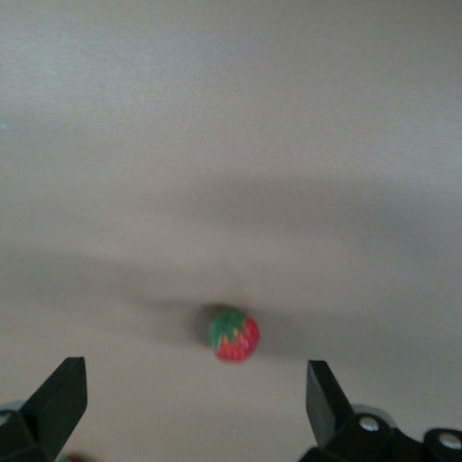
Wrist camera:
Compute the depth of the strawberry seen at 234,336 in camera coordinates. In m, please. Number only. 0.224
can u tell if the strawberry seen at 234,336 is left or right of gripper right
